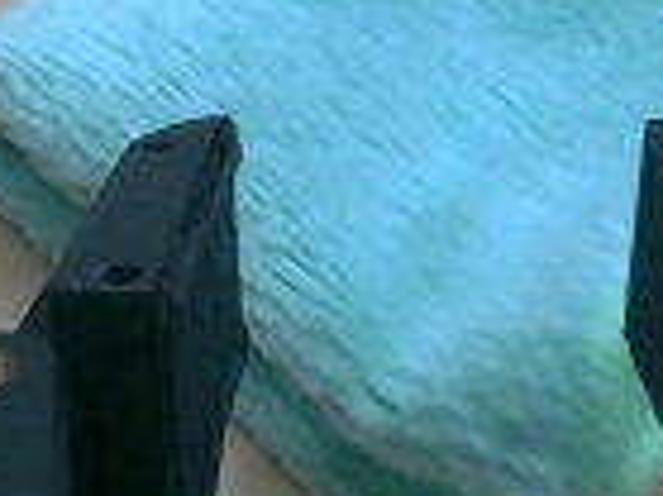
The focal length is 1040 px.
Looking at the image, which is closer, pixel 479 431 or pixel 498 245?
pixel 479 431

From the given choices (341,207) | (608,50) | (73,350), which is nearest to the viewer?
(73,350)

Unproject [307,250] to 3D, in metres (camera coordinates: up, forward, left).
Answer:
(0.000, 0.152, 0.003)

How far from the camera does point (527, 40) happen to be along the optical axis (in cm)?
19.3

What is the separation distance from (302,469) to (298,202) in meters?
0.04

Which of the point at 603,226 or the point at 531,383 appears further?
the point at 603,226

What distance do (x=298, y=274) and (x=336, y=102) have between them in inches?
1.45

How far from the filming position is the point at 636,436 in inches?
5.54

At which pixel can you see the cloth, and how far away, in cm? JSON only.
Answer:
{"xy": [412, 197], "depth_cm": 16.4}

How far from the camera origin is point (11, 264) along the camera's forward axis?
169mm

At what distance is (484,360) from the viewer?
14.1cm

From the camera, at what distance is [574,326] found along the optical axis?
0.14 meters

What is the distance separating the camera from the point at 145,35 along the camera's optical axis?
0.551ft

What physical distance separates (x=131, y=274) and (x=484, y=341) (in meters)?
0.08

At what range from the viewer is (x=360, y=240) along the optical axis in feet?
0.51

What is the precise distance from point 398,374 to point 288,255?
0.081ft

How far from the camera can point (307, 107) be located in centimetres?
17.0

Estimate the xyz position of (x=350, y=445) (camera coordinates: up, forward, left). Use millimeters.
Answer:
(-28, 146, -3)
